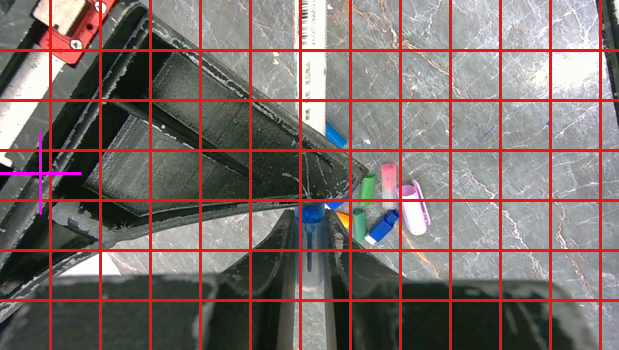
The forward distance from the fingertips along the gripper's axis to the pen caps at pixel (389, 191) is 8 centimetres.
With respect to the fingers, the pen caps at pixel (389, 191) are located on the right.
